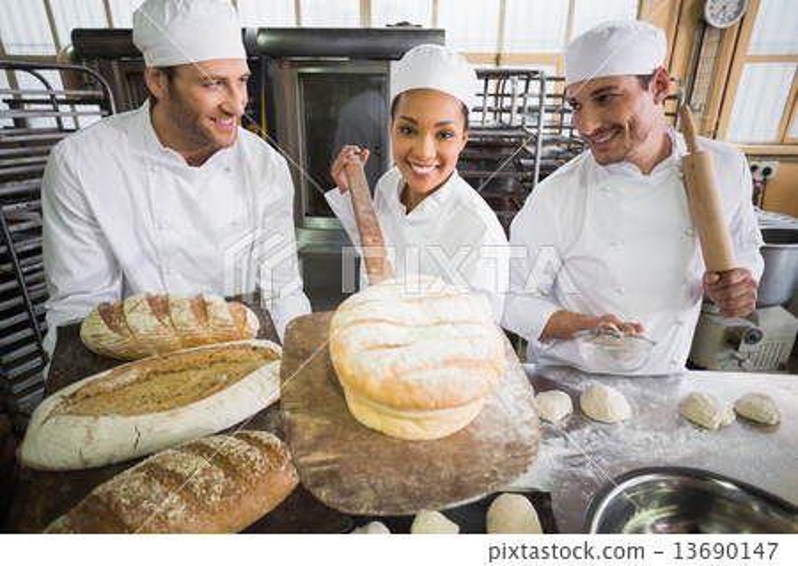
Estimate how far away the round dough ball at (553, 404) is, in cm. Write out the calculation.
Edges: (534, 404), (573, 404)
Real size ≈ 9.1 cm
Size in pixels = 573 - 534 = 39 px
Focal length ≈ 370 px
Distance from the camera = focal length × real size / size in pixels = 370 × 9.1 / 39 = 86.3 cm
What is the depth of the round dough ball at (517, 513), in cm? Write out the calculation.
Edges: (485, 522), (541, 522)
Real size ≈ 9.2 cm
Size in pixels = 541 - 485 = 56 px
Distance from the camera = focal length × real size / size in pixels = 370 × 9.2 / 56 = 60.8 cm
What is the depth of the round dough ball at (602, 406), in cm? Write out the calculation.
Edges: (579, 406), (631, 406)
Real size ≈ 12.0 cm
Size in pixels = 631 - 579 = 52 px
Distance from the camera = focal length × real size / size in pixels = 370 × 12.0 / 52 = 85.4 cm
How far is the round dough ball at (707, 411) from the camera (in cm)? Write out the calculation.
Edges: (682, 398), (732, 423)
Real size ≈ 12.9 cm
Size in pixels = √((732 - 682)² + (423 - 398)²) = 56 px
Distance from the camera = focal length × real size / size in pixels = 370 × 12.9 / 56 = 85.2 cm
